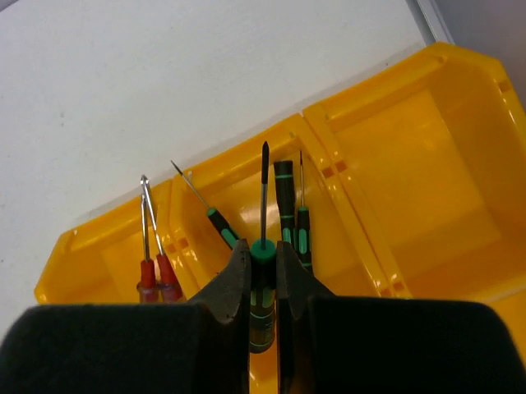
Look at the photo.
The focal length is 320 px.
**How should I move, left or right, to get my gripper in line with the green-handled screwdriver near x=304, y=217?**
Right

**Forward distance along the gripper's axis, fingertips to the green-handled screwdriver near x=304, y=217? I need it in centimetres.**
~8.9 centimeters

